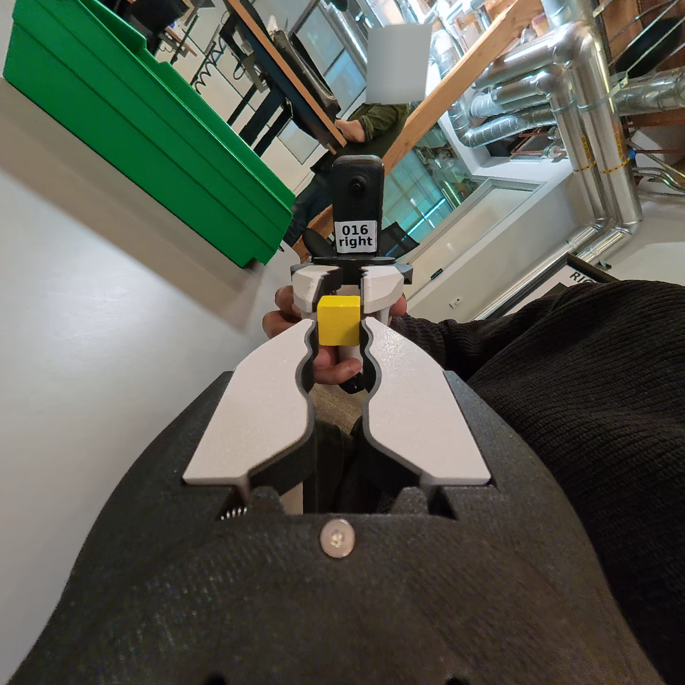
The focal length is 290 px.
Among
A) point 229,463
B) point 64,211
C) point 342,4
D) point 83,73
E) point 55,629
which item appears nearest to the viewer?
point 55,629

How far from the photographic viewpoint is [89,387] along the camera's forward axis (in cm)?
14.7

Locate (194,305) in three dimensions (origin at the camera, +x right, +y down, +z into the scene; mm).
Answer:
(-133, -33, 259)

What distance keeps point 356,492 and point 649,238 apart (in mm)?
3515

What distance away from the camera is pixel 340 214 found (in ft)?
0.85

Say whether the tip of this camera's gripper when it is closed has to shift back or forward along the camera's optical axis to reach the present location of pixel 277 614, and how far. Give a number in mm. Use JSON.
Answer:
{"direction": "back", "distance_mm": 102}

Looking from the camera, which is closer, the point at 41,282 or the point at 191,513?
the point at 191,513

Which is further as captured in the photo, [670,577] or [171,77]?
[171,77]

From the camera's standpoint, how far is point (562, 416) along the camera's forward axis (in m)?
0.24

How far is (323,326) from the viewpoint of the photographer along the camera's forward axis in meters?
0.14

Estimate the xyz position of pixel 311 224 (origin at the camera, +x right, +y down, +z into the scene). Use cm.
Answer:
(-29.7, -111.8, 273.2)

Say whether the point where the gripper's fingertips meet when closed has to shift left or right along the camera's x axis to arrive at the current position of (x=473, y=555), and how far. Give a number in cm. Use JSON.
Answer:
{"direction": "right", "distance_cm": 2.3}

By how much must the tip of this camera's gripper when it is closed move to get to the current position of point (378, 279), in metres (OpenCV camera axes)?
(0.022, -0.027, 0.024)

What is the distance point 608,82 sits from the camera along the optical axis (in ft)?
6.07

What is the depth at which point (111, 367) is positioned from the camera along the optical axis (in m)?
0.16

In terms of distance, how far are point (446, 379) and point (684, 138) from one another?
12.354 ft

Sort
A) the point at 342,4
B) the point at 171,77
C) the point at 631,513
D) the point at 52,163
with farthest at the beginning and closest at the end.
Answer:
the point at 342,4 > the point at 171,77 > the point at 52,163 > the point at 631,513

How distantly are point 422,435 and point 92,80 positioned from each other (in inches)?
16.60

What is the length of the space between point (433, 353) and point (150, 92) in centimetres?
42.8

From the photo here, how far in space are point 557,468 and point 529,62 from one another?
3.04 meters

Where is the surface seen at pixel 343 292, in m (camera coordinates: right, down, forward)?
(0.001, -0.043, 0.247)

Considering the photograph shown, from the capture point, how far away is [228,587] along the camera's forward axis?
0.145 ft

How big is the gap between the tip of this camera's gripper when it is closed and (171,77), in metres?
0.53

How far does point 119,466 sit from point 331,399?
5.742 ft

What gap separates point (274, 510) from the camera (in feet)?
0.19

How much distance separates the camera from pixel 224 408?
8.0 cm

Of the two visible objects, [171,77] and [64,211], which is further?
[171,77]
